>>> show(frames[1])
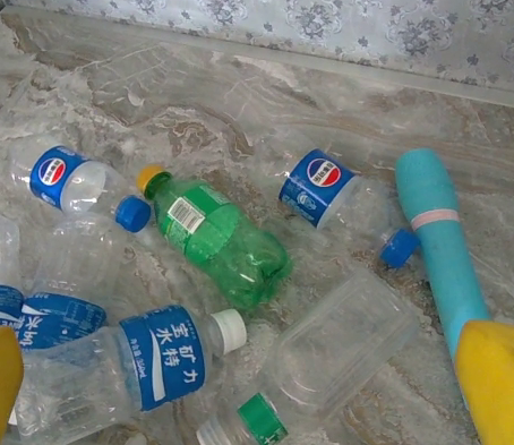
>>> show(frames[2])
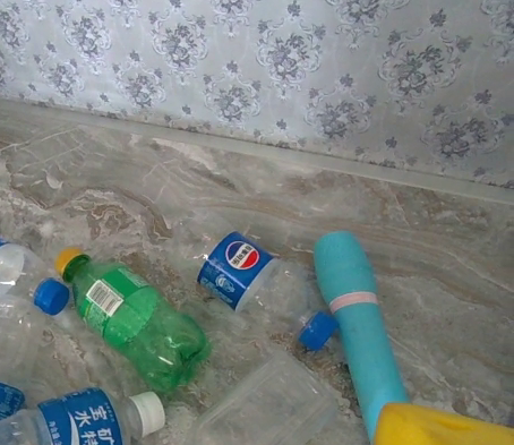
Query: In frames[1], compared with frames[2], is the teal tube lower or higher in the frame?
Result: higher
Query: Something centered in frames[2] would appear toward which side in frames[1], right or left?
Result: right
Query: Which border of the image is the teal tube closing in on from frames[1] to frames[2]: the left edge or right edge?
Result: left edge
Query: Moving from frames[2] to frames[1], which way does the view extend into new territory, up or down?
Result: down
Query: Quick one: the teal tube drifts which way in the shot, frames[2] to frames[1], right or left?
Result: right
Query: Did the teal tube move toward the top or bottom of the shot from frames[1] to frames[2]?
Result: bottom
